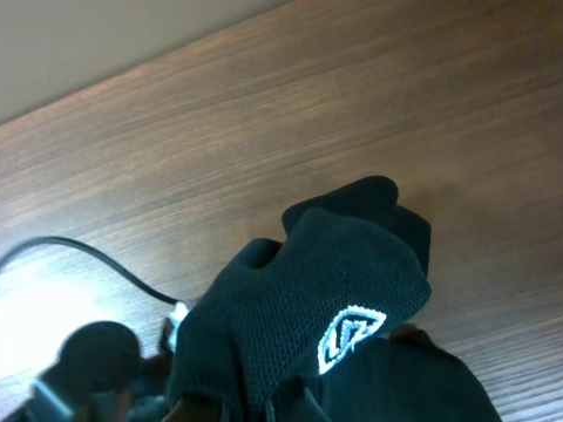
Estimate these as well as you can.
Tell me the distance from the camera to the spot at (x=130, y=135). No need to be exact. I'd say 54 cm.
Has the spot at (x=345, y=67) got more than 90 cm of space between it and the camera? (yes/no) No
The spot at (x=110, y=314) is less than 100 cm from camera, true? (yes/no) Yes
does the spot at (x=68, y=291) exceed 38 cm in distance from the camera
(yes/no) Yes
